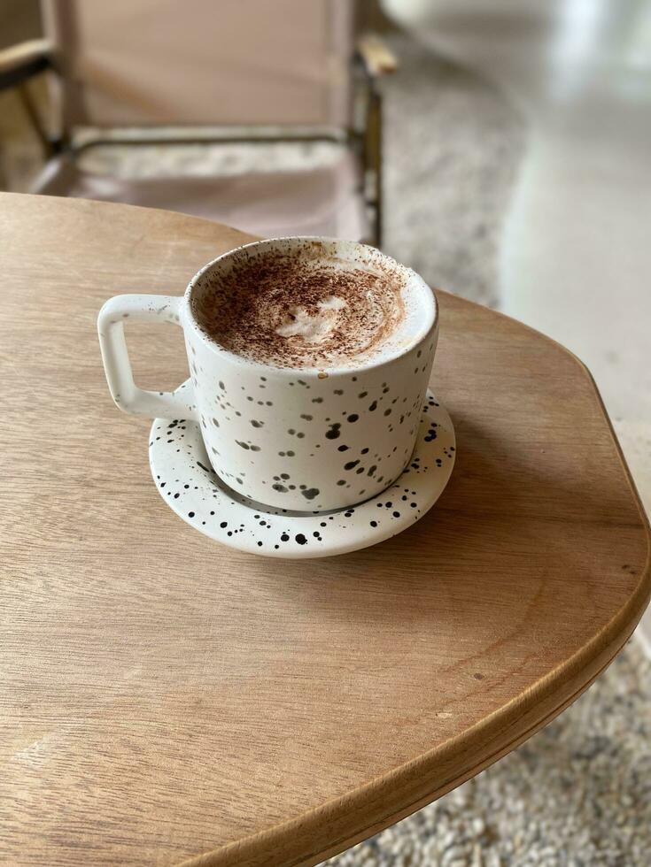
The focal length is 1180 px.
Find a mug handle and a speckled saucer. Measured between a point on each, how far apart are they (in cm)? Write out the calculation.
Mug handle: at (123, 364), depth ≈ 50.4 cm
Speckled saucer: at (284, 525), depth ≈ 47.6 cm
Difference across the image ≈ 9.7 cm
Depth difference = 50.4 - 47.6 = 2.8 cm
Total distance = sqrt(difference across the image^2 + depth difference^2) = sqrt(9.7^2 + 2.8^2) = 10.1 cm
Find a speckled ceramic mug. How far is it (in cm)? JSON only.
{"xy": [284, 402], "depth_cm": 44.9}
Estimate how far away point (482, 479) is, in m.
0.524
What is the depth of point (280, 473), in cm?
47.4
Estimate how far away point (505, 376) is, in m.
0.584
